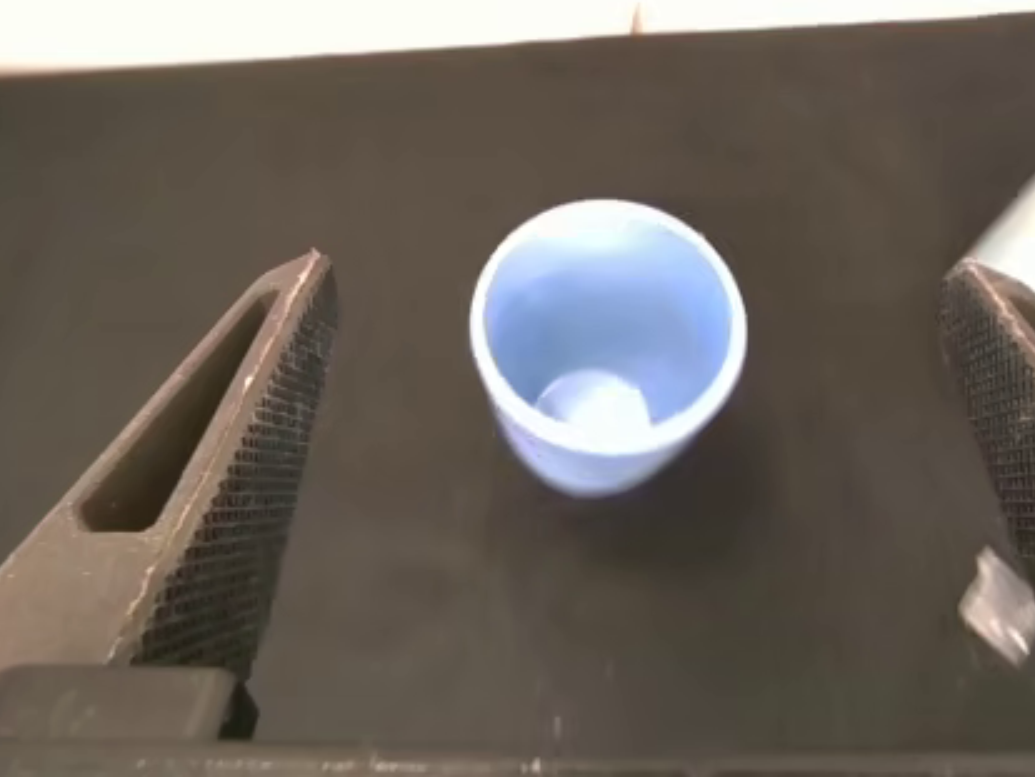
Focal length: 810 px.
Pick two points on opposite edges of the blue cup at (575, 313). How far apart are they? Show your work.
Actual size: about 7.8 cm
Opposite edges: (503, 241), (696, 433)
Size in pixels = sqrt((696 - 503)^2 + (433 - 241)^2) = 272 px
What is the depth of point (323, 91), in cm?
39.6
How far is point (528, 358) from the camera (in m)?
0.293
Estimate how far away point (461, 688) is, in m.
0.281
